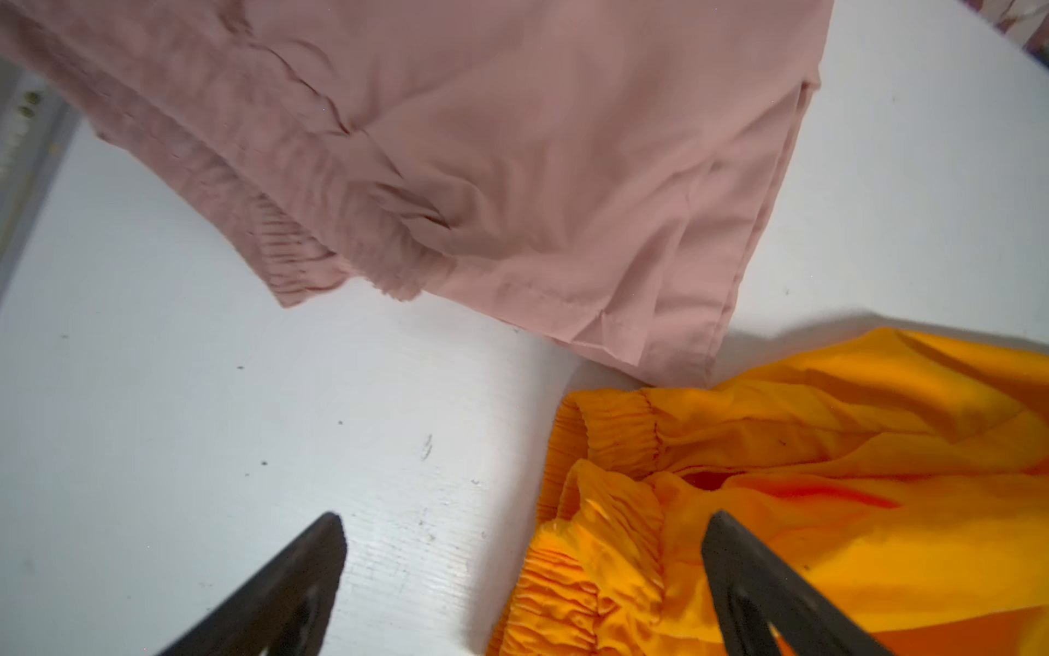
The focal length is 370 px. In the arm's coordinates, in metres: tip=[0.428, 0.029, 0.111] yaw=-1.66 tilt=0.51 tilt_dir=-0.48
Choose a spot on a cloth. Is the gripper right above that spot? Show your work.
Cloth: pixel (872, 449)
Spot straight below the gripper: (478, 425)
Gap right in the image ≈ 0.204 m
Gap up in the image ≈ -0.014 m
Image right, in the arm's axes = (cos(yaw), sin(yaw)) = (cos(-1.66), sin(-1.66)) = (-0.089, -0.996)
Image up, in the arm's axes = (-sin(yaw), cos(yaw)) = (0.996, -0.089)
Move = gap right × image right + gap up × image up = 0.204 × (-0.089, -0.996) + (-0.014) × (0.996, -0.089) = (-0.032, -0.202) m
Target = tip + move = (0.428, 0.029) + (-0.032, -0.202) = (0.396, -0.173) m
Distance to move = √((-0.032)² + (-0.202)²) = 0.205 m
Lined up (within 0.02 m)? 0.205 ≥ 0.02, so no
